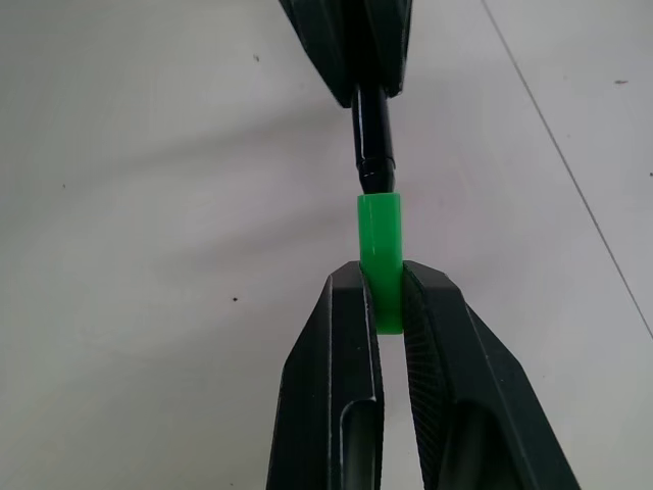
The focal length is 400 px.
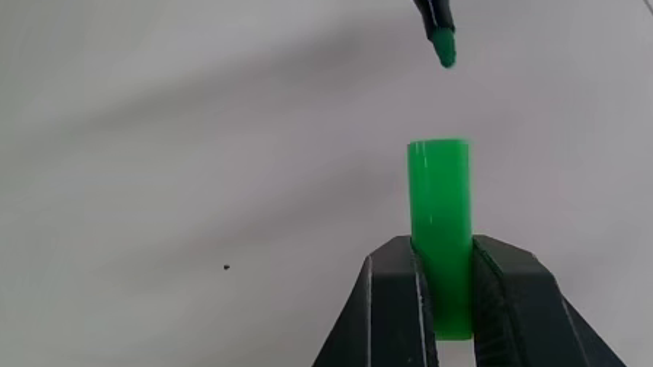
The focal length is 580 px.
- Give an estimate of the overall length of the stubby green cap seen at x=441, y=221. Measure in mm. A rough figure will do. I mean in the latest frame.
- about 33mm
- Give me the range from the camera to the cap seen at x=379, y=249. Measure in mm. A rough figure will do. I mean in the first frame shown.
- about 95mm
